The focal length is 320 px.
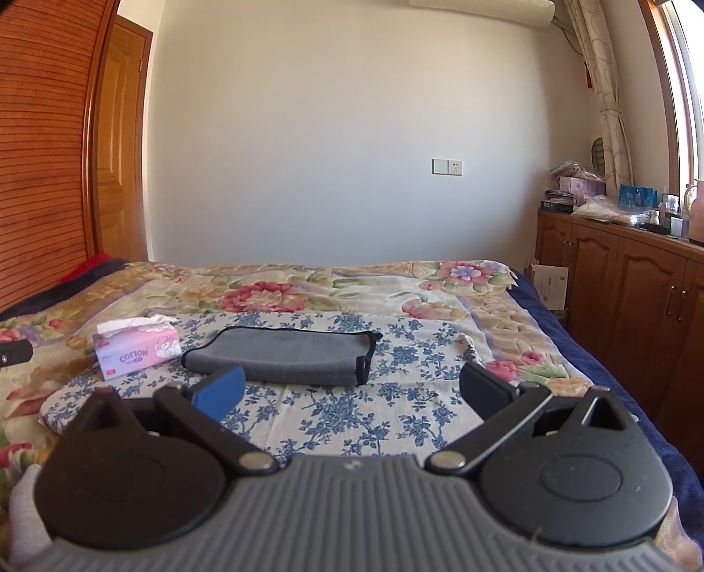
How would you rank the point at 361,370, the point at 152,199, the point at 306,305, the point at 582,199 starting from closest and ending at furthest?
the point at 361,370 < the point at 306,305 < the point at 582,199 < the point at 152,199

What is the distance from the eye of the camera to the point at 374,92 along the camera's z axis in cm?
157.2

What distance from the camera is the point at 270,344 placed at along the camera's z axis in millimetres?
555

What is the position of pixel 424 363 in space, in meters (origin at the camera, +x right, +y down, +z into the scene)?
(0.115, 0.122, 0.511)

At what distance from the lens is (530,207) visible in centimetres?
168.4

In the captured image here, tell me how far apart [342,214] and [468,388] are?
68.57 inches

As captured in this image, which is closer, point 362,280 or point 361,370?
point 361,370

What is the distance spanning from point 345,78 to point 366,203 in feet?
2.44

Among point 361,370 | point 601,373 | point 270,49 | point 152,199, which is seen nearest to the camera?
point 361,370

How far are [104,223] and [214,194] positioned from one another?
717mm

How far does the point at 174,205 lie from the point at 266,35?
1230 millimetres

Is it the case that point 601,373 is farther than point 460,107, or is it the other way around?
point 460,107

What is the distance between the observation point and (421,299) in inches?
33.52

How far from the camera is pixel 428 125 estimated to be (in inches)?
63.38

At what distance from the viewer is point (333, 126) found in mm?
1650

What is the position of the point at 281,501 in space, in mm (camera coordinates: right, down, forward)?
(-12, 36, 45)

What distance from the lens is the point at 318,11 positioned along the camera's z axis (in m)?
1.41

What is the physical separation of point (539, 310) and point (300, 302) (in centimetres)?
64.2

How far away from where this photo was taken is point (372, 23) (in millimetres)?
1427

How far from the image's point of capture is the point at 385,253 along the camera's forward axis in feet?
6.04

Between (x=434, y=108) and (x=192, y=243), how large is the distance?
1.67m

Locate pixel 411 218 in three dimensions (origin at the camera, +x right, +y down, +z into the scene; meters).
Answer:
(0.322, -0.391, 1.772)

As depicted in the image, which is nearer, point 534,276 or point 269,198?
point 534,276
